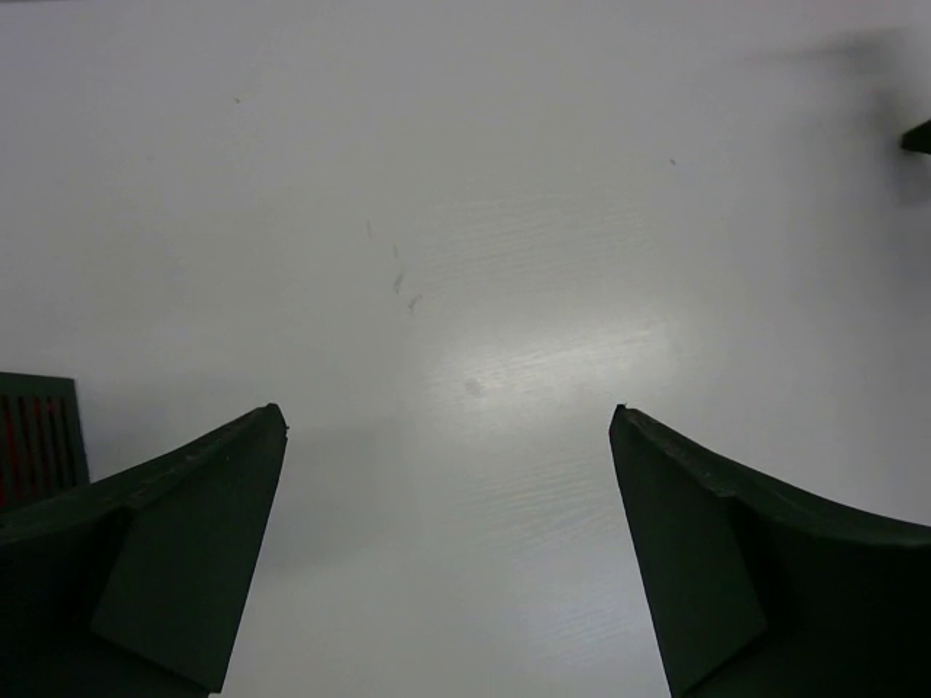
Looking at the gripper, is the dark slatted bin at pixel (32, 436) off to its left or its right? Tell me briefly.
Should be left.
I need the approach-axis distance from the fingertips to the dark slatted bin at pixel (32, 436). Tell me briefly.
2.7 inches ahead.
